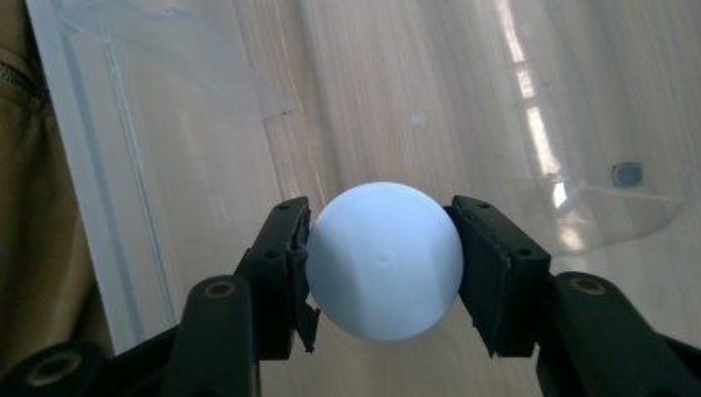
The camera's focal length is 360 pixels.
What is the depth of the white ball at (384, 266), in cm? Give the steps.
Real size ~ 3.5 cm
Edges: (384, 182), (384, 339)
Size in pixels = 339 - 182 = 157 px
Depth = focal length * real size / size in pixels = 360 * 3.5 / 157 = 8.0 cm
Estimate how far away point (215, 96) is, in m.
0.17
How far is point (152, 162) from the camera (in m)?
0.17
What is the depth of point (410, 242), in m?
0.08
